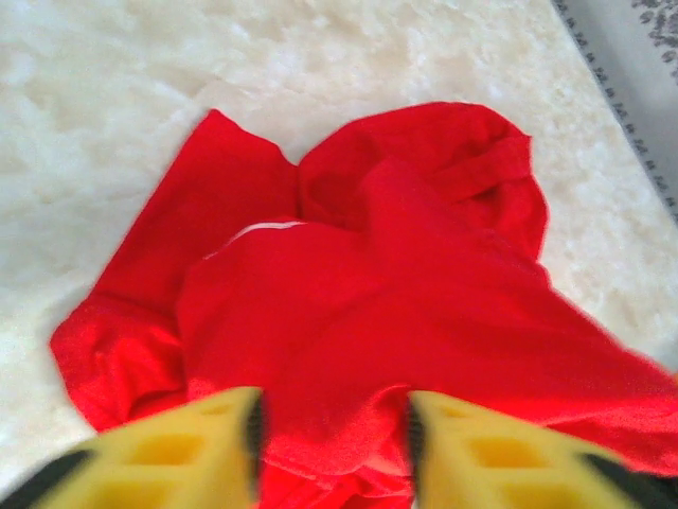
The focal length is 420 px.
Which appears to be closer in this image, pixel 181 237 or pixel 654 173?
pixel 181 237

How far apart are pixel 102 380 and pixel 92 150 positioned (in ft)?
0.489

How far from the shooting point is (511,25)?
48.9 centimetres

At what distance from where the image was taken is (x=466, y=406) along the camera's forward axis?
3.20 inches

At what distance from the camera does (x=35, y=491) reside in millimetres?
55

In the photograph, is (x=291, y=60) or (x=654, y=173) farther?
(x=654, y=173)

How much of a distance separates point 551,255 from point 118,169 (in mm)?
391

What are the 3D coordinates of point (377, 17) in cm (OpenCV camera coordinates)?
(4.5, -23.5, 40.4)

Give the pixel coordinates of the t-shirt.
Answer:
(350,286)

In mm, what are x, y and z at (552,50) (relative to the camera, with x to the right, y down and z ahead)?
(273, -257, 510)

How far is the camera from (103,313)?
8.85 inches

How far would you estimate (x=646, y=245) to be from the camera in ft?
1.588

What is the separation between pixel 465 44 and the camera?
17.57 inches

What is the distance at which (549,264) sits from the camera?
410 mm

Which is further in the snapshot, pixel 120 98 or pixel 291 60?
pixel 291 60

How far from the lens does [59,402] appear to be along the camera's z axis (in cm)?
22.9

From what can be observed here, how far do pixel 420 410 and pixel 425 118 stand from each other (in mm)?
349

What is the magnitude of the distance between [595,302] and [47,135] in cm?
49.4
